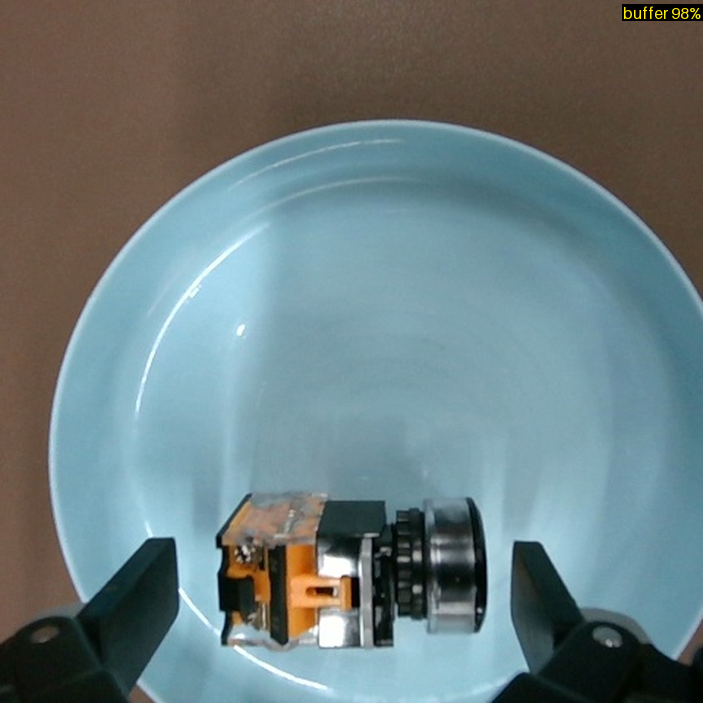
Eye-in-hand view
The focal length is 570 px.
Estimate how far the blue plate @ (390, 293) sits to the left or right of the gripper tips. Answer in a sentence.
Measured sideways from the fingers, the position of the blue plate @ (390, 293) is 0.5 in to the right.
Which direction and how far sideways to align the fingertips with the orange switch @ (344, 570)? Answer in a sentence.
Centering the tool tip on the orange switch @ (344, 570) calls for a sideways translation of 0.1 in to the right.
